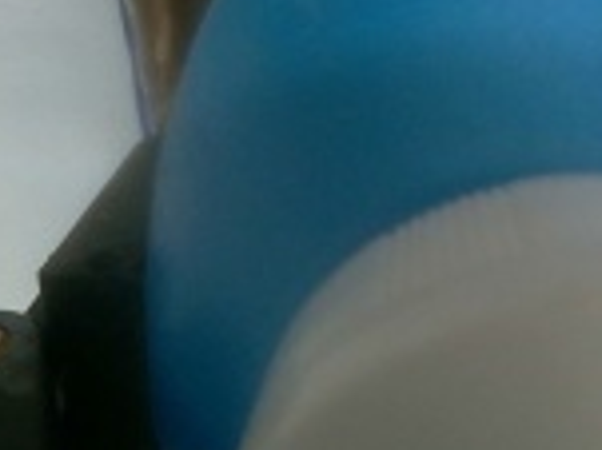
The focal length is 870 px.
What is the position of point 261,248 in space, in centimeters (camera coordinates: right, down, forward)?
(-0.4, 0.2, 8.5)

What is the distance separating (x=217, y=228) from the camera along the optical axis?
0.088 metres

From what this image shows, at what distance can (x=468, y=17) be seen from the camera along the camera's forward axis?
0.078 m

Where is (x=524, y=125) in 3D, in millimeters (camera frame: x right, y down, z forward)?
(20, -9, 77)

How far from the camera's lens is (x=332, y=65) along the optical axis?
8.2 centimetres

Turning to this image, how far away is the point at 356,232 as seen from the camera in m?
0.080

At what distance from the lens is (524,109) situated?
0.253 ft

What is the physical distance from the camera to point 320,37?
0.271 ft

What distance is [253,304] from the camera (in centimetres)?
8.6

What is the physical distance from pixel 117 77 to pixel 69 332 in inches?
9.09

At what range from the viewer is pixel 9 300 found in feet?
1.177

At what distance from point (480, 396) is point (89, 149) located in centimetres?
28.7

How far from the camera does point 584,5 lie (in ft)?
0.253

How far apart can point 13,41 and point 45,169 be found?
1.93 inches

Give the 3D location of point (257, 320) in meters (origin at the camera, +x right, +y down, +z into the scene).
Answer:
(-0.004, 0.009, 0.086)
